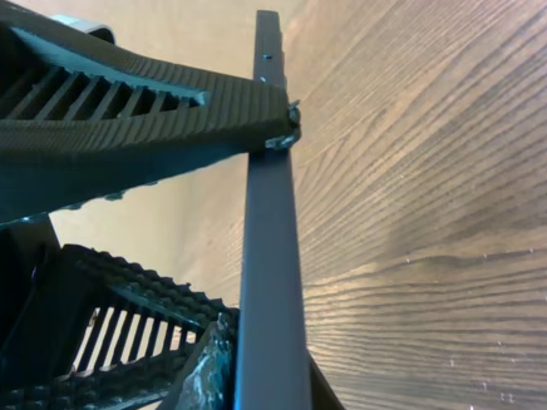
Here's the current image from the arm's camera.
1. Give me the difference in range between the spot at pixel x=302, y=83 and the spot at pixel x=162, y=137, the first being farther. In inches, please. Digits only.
16.0
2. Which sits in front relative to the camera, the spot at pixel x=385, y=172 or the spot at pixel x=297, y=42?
spot at pixel x=385, y=172
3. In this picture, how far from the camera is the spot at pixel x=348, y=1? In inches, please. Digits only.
15.9
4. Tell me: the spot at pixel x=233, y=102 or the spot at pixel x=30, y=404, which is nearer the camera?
spot at pixel x=233, y=102
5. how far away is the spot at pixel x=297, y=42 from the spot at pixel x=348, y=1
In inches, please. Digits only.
4.4
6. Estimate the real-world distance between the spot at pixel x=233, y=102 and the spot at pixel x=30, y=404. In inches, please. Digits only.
4.0
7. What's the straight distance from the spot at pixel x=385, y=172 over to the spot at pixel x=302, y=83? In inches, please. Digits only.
8.3
